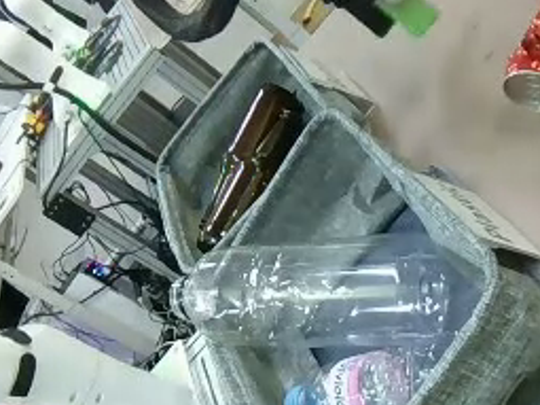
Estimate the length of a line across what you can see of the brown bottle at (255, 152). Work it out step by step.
Real span: about 21.1 cm
Edge pixels: (203, 248), (288, 94)
Span in the image = sqrt((288 - 203)^2 + (248 - 94)^2) = 176 px
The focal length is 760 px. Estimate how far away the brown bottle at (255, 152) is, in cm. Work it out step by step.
Distance = focal length * real span / span in the image = 760 * 21.1 / 176 = 91.1 cm
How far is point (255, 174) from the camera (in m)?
0.87
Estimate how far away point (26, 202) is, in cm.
237.6
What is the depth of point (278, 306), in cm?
58.2
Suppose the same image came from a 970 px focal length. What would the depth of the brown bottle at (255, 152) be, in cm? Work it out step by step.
Distance = focal length * real span / span in the image = 970 * 21.1 / 176 = 116.3 cm
